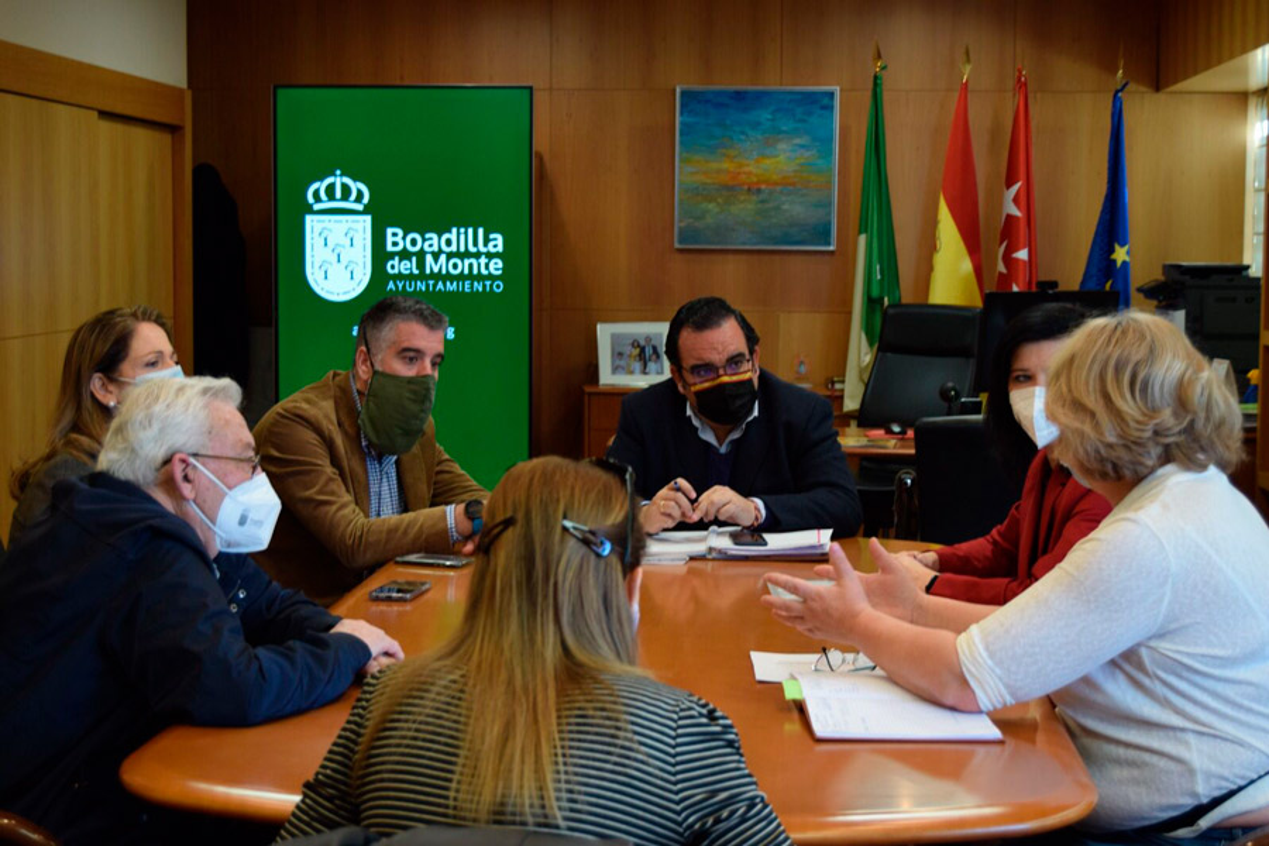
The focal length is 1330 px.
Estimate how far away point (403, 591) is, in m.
2.725
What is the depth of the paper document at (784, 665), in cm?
222.5
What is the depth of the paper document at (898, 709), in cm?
194.2
